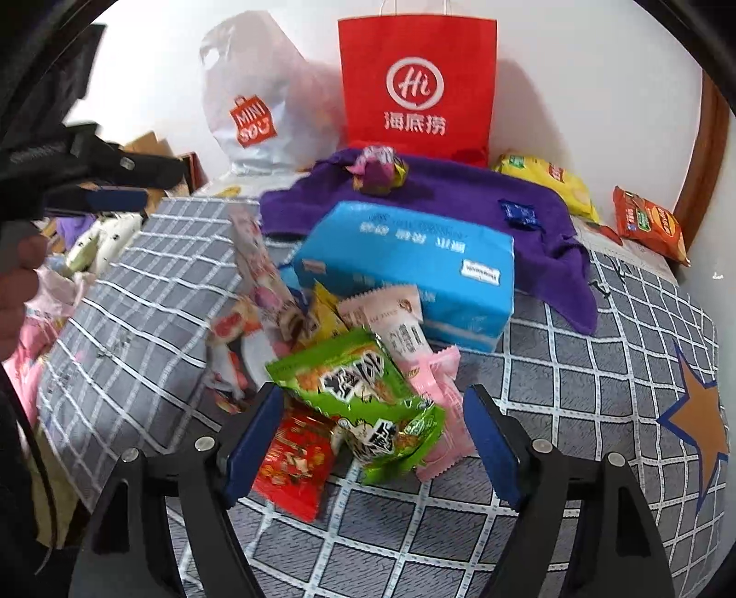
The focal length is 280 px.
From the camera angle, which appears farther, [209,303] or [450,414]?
[209,303]

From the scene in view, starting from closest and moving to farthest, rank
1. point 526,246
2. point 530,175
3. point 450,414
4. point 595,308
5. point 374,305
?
point 450,414 < point 374,305 < point 595,308 < point 526,246 < point 530,175

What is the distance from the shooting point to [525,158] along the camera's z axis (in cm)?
36.5

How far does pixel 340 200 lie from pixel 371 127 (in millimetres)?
153

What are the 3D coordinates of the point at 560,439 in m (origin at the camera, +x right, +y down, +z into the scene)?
(0.128, 0.087, 0.150)

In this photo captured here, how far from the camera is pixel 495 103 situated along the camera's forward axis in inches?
14.23

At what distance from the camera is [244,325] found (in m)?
0.125

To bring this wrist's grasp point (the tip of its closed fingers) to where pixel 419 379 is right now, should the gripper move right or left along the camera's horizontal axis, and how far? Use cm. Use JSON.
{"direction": "right", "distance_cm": 2.4}

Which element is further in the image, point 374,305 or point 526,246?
point 526,246

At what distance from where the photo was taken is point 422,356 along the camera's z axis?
170mm

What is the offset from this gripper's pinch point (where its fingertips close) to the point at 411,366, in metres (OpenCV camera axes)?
(0.022, -0.004, 0.038)

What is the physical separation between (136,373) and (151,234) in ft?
0.913

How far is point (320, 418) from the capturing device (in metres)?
0.151

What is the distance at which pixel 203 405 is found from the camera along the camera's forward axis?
0.170 m

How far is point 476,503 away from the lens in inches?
4.97

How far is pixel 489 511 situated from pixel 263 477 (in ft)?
0.417

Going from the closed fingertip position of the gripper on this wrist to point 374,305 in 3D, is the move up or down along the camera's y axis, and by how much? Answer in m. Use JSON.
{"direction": "up", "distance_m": 0.041}

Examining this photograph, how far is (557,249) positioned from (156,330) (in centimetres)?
40.5

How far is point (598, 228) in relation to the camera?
0.330 m

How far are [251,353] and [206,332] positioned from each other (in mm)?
133

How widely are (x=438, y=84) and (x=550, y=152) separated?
0.250 metres

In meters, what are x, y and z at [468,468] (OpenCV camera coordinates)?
(0.056, 0.092, 0.145)

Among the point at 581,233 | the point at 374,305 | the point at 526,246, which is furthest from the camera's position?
the point at 581,233

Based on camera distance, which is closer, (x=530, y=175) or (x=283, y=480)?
(x=283, y=480)

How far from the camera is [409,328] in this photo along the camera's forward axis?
0.568 ft

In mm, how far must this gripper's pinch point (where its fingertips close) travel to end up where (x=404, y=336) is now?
52

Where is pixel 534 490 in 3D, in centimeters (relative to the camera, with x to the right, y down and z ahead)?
(4.1, 4.5, 5.3)
